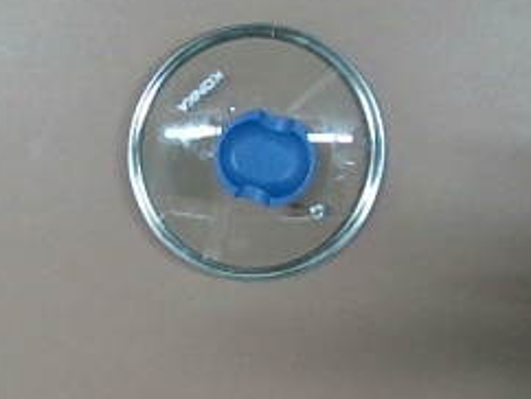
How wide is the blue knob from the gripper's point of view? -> 2.4 inches
